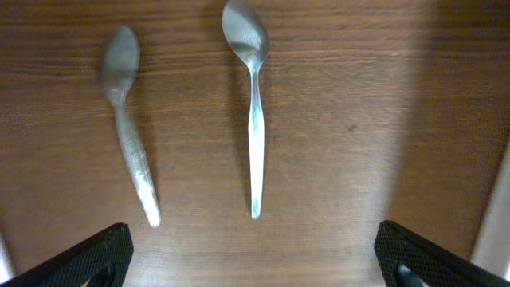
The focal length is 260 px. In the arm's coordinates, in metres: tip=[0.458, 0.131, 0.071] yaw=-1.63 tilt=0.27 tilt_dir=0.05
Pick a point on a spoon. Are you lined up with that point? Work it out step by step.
Spoon: at (245, 32)
Where the gripper would land: (258, 172)
Gap right in the image: about -0.009 m
Gap up in the image: about 0.088 m
Image right, in the arm's axes = (cos(yaw), sin(yaw)) = (cos(-1.63), sin(-1.63)) = (-0.059, -0.998)
Image up, in the arm's axes = (-sin(yaw), cos(yaw)) = (0.998, -0.059)
Move = gap right * image right + gap up * image up = -0.009 * (-0.059, -0.998) + 0.088 * (0.998, -0.059) = (0.088, 0.004) m
New position = tip + move = (0.458, 0.131) + (0.088, 0.004) = (0.546, 0.135) m
Distance to move = sqrt(0.088^2 + 0.004^2) = 0.088 m
Lined up (within 0.02 m)? 0.088 >= 0.02, so no
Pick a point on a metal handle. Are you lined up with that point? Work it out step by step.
Metal handle: at (133, 151)
Where the gripper would land: (258, 172)
Gap right in the image: about -0.082 m
Gap up in the image: about 0.013 m
Image right, in the arm's axes = (cos(yaw), sin(yaw)) = (cos(-1.63), sin(-1.63)) = (-0.059, -0.998)
Image up, in the arm's axes = (-sin(yaw), cos(yaw)) = (0.998, -0.059)
Move = gap right * image right + gap up * image up = -0.082 * (-0.059, -0.998) + 0.013 * (0.998, -0.059) = (0.018, 0.081) m
New position = tip + move = (0.458, 0.131) + (0.018, 0.081) = (0.476, 0.212) m
Distance to move = sqrt(0.018^2 + 0.081^2) = 0.083 m
Lined up (within 0.02 m)? 0.083 >= 0.02, so no
